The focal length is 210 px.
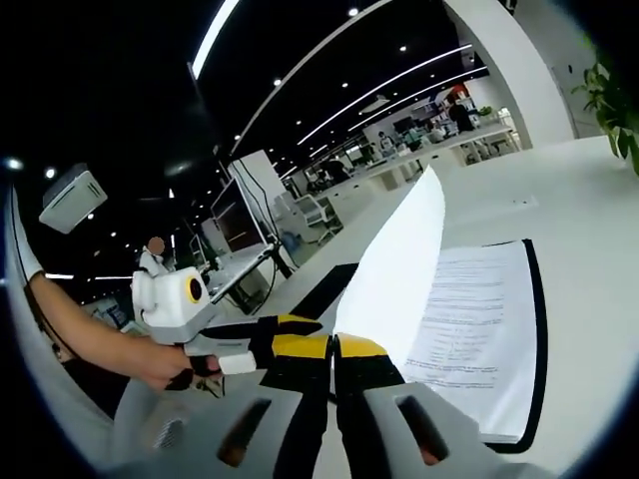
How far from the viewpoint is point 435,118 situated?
12.368 feet

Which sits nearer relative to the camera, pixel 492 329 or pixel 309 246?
pixel 492 329

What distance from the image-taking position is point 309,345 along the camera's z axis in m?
0.096

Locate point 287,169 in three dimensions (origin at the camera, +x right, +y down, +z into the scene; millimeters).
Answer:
(-1110, -2016, 5355)

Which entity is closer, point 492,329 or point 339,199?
point 492,329

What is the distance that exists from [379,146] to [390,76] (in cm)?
216.4

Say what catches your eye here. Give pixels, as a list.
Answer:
- page [399, 259]

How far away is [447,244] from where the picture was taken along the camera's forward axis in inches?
15.03

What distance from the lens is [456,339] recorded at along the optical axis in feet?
0.611

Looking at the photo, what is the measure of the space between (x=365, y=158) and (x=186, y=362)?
6139mm

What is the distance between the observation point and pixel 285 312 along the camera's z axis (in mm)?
493

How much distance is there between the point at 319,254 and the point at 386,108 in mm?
6368

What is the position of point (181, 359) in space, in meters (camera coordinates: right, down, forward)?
(-0.145, 0.114, 0.146)

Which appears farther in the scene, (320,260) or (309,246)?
(309,246)

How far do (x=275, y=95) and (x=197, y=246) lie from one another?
2.696 m

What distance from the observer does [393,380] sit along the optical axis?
2.53 inches

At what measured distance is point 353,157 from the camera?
18.264ft

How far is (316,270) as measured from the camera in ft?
2.100
